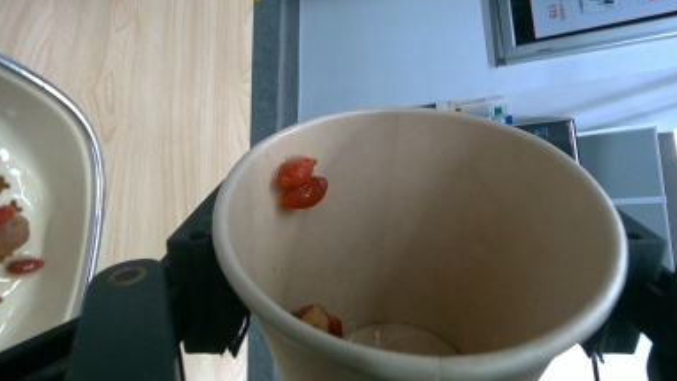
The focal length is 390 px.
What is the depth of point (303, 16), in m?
1.715
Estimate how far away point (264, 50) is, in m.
1.588
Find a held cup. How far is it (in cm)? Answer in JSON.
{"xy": [447, 222], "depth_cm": 12.2}
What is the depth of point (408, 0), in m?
1.551
